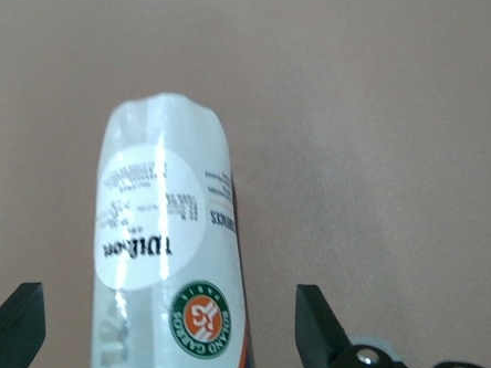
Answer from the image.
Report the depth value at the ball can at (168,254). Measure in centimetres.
15.5 cm

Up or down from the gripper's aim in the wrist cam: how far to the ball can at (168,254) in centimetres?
Up by 2.4 cm

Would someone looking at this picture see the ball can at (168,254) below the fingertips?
No

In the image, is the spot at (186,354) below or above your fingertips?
Below

